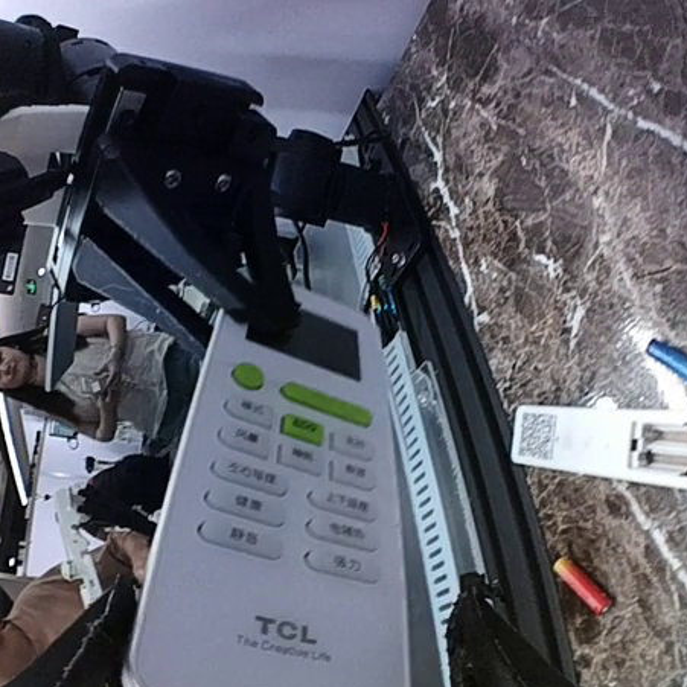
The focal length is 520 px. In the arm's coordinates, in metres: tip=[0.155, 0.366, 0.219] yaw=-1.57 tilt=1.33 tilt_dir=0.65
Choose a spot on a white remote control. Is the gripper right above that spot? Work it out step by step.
White remote control: pixel (271, 611)
Where the gripper would land: (291, 619)
Error right in the picture ≈ 0.002 m
Error up in the picture ≈ 0.002 m
Picture right, in the arm's axes = (cos(yaw), sin(yaw)) = (cos(-1.57), sin(-1.57)) = (0.001, -1.000)
Picture up, in the arm's axes = (-sin(yaw), cos(yaw)) = (1.000, 0.001)
Move = error right * picture right + error up * picture up = 0.002 * (0.001, -1.000) + 0.002 * (1.000, 0.001) = (0.002, -0.002) m
New position = tip + move = (0.155, 0.366) + (0.002, -0.002) = (0.157, 0.364) m
Distance to move = sqrt(0.002^2 + (-0.002)^2) = 0.003 m
Lined up (within 0.02 m)? 0.003 < 0.02, so yes
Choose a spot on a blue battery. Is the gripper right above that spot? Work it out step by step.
Blue battery: pixel (672, 357)
Where the gripper would land: (291, 619)
Error right in the picture ≈ -0.009 m (measured parallel to the ground, though from here the point appears right of the landing spot)
Error up in the picture ≈ 0.093 m
Picture right, in the arm's axes = (cos(yaw), sin(yaw)) = (cos(-1.57), sin(-1.57)) = (0.001, -1.000)
Picture up, in the arm's axes = (-sin(yaw), cos(yaw)) = (1.000, 0.001)
Move = error right * picture right + error up * picture up = -0.009 * (0.001, -1.000) + 0.093 * (1.000, 0.001) = (0.093, 0.009) m
New position = tip + move = (0.155, 0.366) + (0.093, 0.009) = (0.248, 0.375) m
Distance to move = sqrt(0.093^2 + 0.009^2) = 0.093 m
Lined up (within 0.02 m)? 0.093 >= 0.02, so no
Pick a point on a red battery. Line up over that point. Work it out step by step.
Red battery: pixel (581, 582)
Where the gripper would land: (291, 619)
Error right in the picture ≈ -0.090 m (measured parallel to the ground, though from here the point appears right of the landing spot)
Error up in the picture ≈ -0.006 m (measured parallel to the ground, though from here the point appears above the landing spot)
Picture right, in the arm's axes = (cos(yaw), sin(yaw)) = (cos(-1.57), sin(-1.57)) = (0.001, -1.000)
Picture up, in the arm's axes = (-sin(yaw), cos(yaw)) = (1.000, 0.001)
Move = error right * picture right + error up * picture up = -0.090 * (0.001, -1.000) + (-0.006) * (1.000, 0.001) = (-0.006, 0.090) m
New position = tip + move = (0.155, 0.366) + (-0.006, 0.090) = (0.149, 0.456) m
Distance to move = sqrt((-0.006)^2 + 0.090^2) = 0.090 m
Lined up before the move (within 0.02 m)? 0.090 >= 0.02, so no
